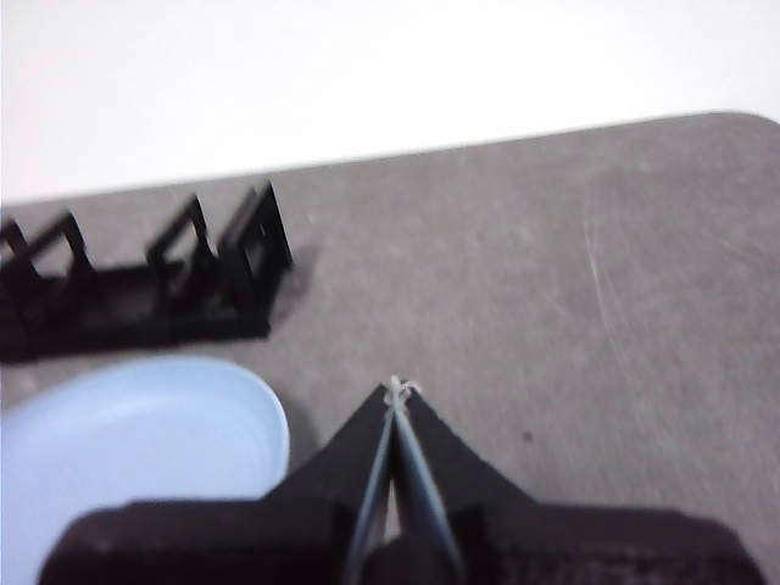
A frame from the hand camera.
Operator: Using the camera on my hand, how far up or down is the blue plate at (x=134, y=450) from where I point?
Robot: down 134 mm
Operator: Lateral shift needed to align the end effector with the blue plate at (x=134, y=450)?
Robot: left 156 mm
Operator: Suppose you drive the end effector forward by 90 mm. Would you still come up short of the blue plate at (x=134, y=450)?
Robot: yes
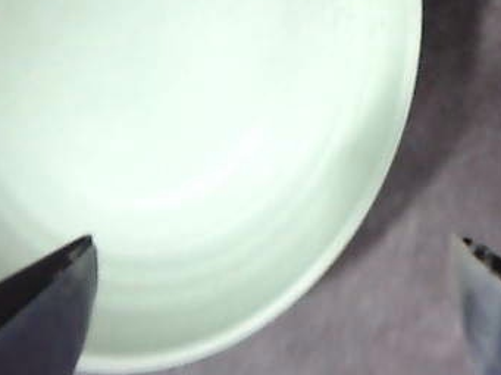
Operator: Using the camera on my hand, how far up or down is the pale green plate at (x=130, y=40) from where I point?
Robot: up 18 mm
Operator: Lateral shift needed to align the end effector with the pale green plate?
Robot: left 53 mm
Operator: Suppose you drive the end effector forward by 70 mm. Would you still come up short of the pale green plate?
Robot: yes
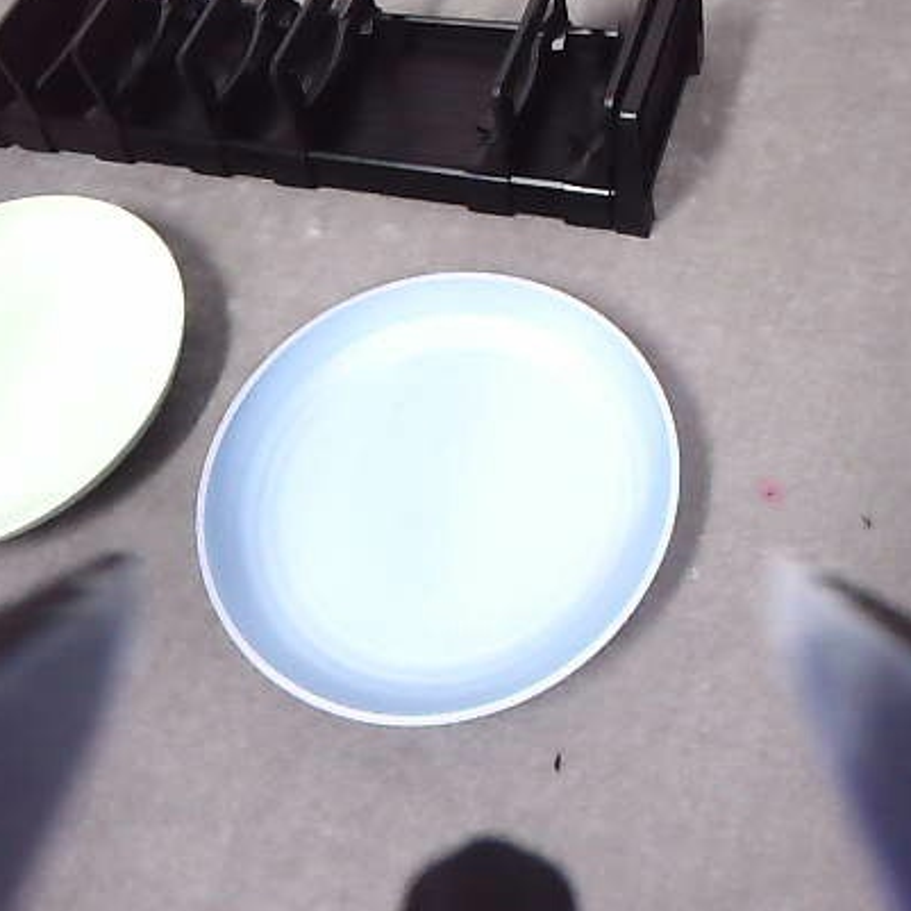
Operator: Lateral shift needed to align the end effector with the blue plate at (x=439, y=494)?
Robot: left 15 mm
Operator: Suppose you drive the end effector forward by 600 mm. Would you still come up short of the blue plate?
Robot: no
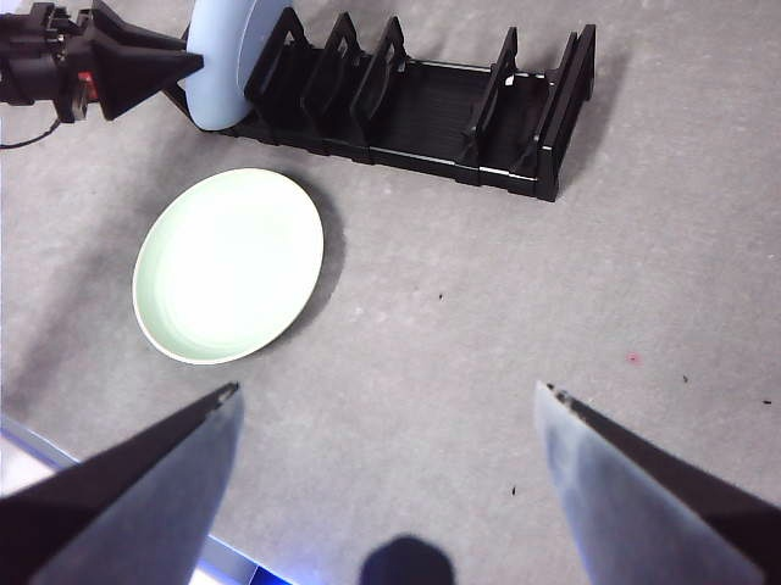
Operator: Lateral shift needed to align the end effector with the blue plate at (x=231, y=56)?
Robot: left 143 mm
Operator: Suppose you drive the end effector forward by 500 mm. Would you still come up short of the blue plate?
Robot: no
